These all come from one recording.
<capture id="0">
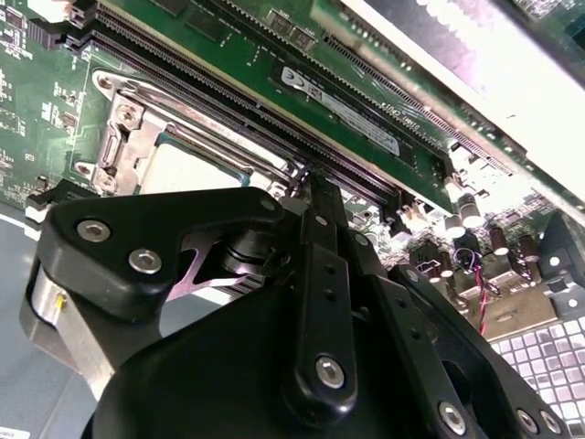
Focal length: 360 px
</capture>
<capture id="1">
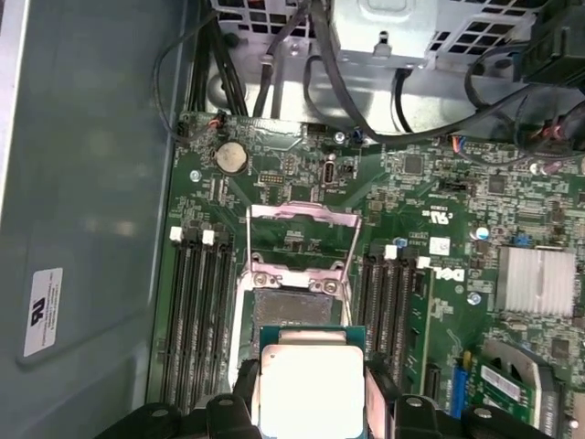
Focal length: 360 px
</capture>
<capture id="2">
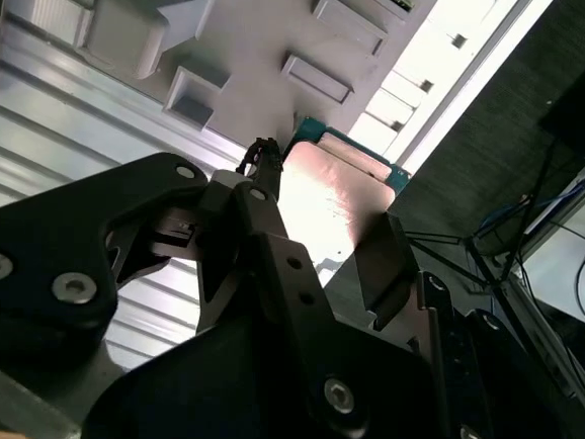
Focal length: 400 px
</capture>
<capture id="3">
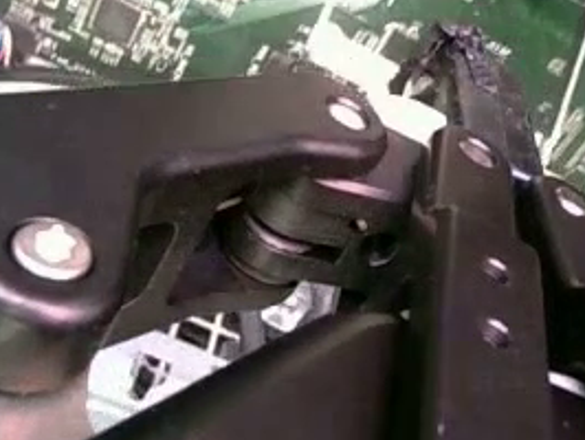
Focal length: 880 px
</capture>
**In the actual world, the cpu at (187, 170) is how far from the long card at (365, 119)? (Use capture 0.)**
Roughly 0.081 m.

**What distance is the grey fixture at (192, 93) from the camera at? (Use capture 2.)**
Roughly 0.327 m.

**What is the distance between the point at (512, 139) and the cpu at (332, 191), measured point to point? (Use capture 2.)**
Roughly 1.268 m.

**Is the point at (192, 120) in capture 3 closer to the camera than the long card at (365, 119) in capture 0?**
Yep.

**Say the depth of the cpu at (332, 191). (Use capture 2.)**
Roughly 0.145 m.

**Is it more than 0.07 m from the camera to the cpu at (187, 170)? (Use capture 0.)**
Yep.

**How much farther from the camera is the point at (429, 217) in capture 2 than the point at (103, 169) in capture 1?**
1.196 m.

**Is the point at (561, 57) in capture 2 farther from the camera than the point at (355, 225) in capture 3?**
Yep.

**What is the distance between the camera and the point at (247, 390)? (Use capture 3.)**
Roughly 0.075 m.

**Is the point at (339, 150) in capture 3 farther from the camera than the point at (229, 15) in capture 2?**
Nope.

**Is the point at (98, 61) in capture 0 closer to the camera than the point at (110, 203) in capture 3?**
Nope.

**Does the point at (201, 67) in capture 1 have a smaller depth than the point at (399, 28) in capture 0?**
Nope.

